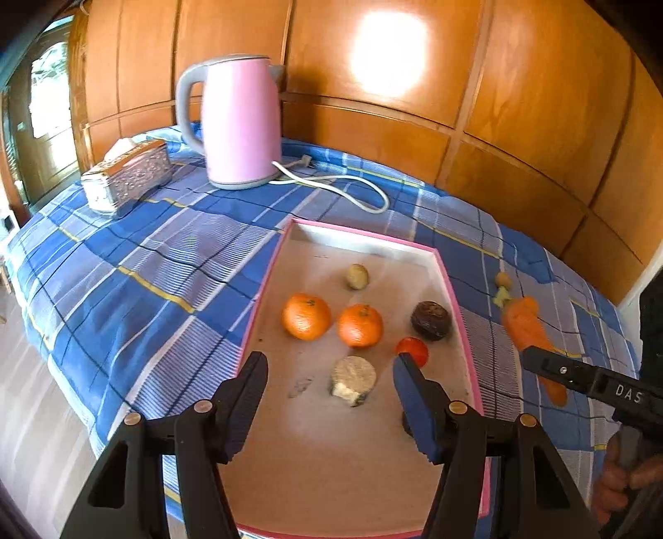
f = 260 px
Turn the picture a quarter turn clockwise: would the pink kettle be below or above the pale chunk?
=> above
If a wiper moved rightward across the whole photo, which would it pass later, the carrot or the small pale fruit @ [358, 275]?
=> the carrot
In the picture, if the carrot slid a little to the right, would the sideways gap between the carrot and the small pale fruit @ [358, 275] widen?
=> yes
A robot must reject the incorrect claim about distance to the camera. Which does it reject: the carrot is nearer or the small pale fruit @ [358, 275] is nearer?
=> the small pale fruit is nearer
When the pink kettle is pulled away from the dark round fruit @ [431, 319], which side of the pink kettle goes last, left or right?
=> right
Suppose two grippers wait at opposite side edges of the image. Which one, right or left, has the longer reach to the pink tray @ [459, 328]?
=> left
